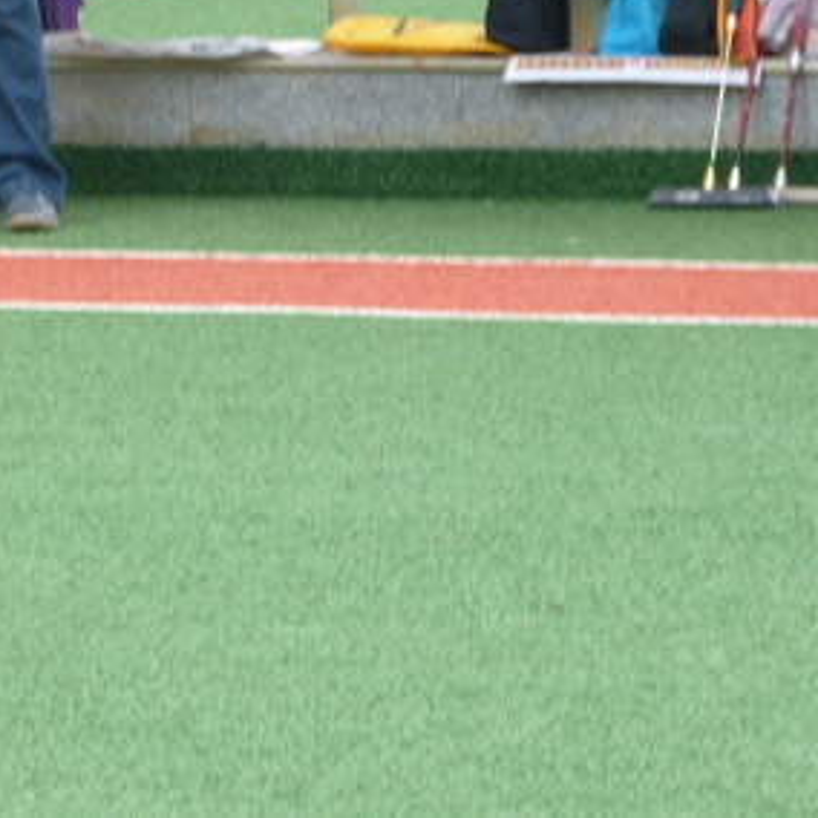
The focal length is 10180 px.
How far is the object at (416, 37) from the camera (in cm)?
2140.0
